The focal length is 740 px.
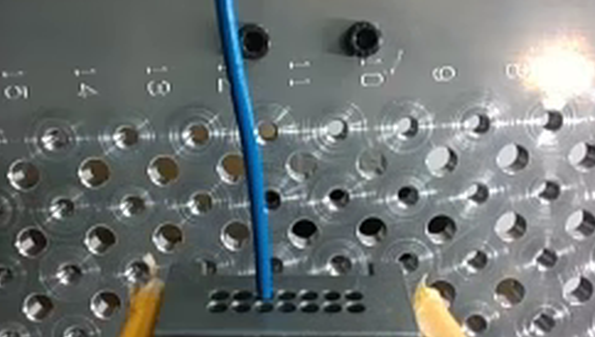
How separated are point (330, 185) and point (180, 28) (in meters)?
0.061

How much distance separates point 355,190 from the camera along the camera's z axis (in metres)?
0.215

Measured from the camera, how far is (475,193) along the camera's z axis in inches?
8.59

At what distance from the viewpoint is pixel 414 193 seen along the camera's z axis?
0.218 metres

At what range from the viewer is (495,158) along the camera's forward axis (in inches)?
8.41

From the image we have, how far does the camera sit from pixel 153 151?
21.2cm

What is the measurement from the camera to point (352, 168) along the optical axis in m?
0.214

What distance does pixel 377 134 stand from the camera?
8.34 inches

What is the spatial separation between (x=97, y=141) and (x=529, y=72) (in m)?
0.123

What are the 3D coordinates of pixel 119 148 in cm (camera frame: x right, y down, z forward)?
(-5.1, -0.6, 21.1)

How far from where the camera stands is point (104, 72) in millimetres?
207

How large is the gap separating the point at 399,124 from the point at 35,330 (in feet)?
0.409

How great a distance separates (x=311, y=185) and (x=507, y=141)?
0.057 meters

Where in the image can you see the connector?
(286, 321)

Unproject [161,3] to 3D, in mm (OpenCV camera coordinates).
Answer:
(-37, -45, 205)
